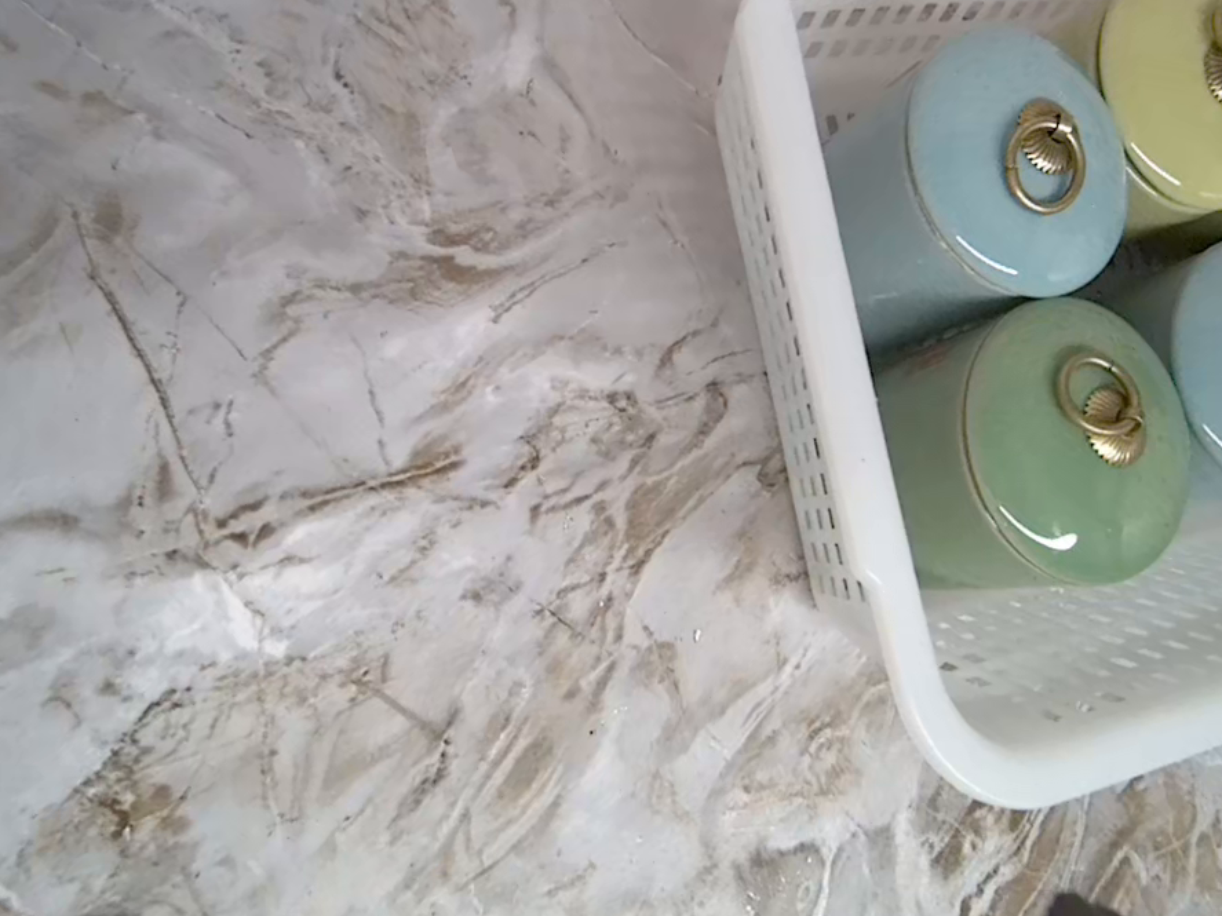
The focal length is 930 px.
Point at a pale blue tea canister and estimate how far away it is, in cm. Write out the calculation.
Location: (974, 168)
Edge pixels: (931, 55), (1013, 304)
Span in pixels = √((1013 - 931)² + (304 - 55)²) = 262 px
Real span ≈ 7.2 cm
Distance from the camera = focal length × real span / span in pixels = 930 × 7.2 / 262 = 25.6 cm
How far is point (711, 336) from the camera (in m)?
0.334
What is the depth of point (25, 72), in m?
0.282
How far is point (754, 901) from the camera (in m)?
0.313
